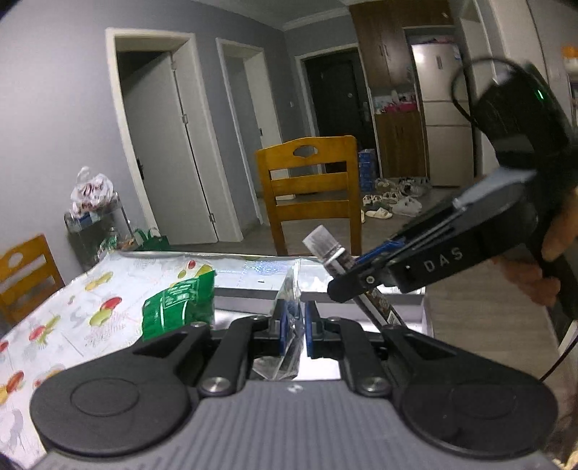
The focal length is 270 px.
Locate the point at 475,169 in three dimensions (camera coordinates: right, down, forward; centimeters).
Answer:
(213.6, -84.3, 254.1)

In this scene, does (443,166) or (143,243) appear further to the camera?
(443,166)

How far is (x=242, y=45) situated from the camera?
2407 millimetres

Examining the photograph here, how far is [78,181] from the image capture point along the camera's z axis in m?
1.040

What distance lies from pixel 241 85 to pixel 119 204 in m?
2.351

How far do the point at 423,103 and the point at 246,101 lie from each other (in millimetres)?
2102

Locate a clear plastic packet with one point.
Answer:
(290, 307)

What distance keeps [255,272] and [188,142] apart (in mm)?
2311

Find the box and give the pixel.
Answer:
[339,310]

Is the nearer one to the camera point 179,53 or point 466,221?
point 466,221

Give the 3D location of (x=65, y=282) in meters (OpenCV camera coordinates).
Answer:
(-1.288, 0.231, 1.096)

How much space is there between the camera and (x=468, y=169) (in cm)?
253.4

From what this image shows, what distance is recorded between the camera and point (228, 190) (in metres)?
2.442

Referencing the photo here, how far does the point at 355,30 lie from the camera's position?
257.9 centimetres

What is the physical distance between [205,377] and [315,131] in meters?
4.129

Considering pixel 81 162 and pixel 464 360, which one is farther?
pixel 81 162

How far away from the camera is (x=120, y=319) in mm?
375

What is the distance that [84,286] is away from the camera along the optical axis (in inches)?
20.54

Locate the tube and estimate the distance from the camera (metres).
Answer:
(331, 253), 0.202 metres

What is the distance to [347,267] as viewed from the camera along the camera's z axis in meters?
0.195
